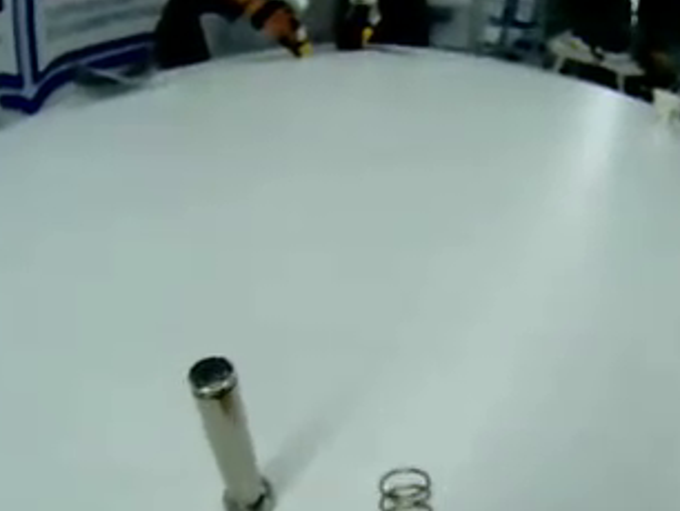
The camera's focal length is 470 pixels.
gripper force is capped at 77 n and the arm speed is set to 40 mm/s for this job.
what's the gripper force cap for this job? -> the gripper force is capped at 77 n.
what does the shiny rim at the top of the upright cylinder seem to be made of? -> shiny metal
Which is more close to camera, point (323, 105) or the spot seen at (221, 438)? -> the spot seen at (221, 438)
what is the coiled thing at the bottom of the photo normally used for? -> it's a spring, normally used to push back or store energy when it's squeezed.
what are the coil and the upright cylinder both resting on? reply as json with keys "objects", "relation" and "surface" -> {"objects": ["coil", "upright cylinder"], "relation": "on", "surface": "white tabletop"}
